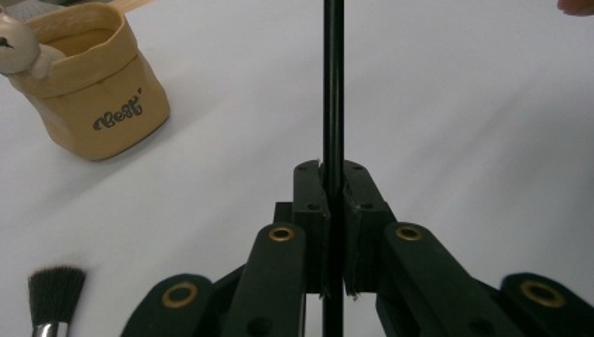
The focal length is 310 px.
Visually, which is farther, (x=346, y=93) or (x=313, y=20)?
(x=313, y=20)

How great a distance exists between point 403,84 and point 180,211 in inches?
7.87

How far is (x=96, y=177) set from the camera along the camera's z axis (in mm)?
218

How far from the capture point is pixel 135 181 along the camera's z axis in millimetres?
213

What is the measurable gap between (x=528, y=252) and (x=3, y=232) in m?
0.320

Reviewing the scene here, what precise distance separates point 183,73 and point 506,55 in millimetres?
291

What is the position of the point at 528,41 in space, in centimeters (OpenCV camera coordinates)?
(21.2, -11.6, 27.6)

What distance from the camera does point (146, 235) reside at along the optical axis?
18.9cm

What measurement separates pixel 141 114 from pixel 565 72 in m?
0.337

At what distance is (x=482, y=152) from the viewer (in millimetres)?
210

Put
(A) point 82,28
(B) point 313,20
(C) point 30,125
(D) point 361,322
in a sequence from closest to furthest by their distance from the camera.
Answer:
1. (D) point 361,322
2. (A) point 82,28
3. (C) point 30,125
4. (B) point 313,20

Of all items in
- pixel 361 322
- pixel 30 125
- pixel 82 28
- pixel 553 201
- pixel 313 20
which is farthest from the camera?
pixel 313 20

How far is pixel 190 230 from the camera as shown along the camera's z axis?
18.9cm

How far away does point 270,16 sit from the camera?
332 millimetres

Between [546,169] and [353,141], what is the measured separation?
0.417ft

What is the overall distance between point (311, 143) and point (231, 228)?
0.271 feet

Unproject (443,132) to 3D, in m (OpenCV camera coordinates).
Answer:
(0.107, -0.026, 0.222)

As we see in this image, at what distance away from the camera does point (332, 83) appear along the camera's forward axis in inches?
2.98

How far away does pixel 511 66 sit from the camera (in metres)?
0.259

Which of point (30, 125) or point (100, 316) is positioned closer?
point (100, 316)

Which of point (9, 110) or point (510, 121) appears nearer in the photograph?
point (510, 121)

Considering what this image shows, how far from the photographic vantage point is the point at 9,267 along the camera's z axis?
0.182m

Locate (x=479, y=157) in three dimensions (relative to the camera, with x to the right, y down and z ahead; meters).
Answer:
(0.124, -0.007, 0.207)
